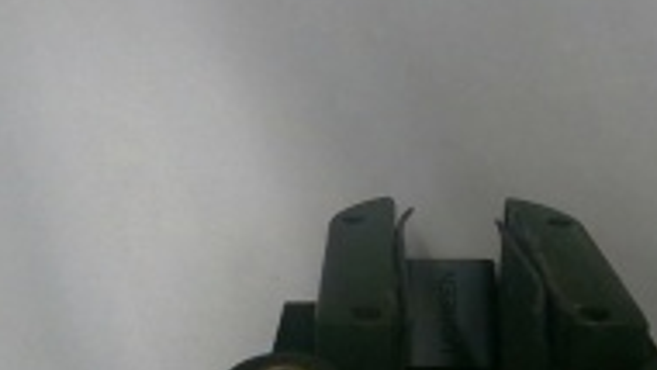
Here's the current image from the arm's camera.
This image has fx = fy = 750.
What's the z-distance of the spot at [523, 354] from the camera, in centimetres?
Around 8.0 centimetres.
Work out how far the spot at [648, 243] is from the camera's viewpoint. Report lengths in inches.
About 4.4 inches from the camera.
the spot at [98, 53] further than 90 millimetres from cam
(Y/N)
Y
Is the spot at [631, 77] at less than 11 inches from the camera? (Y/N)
Y
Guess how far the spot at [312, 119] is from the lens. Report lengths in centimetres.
Looks like 12.8 centimetres.
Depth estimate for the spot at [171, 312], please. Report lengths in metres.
Around 0.111 metres.
